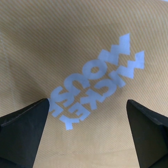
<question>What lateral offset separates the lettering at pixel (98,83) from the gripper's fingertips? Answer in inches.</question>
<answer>I'd say 0.5 in right.</answer>
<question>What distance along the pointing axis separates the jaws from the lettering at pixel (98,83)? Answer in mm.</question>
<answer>Close to 18 mm.</answer>
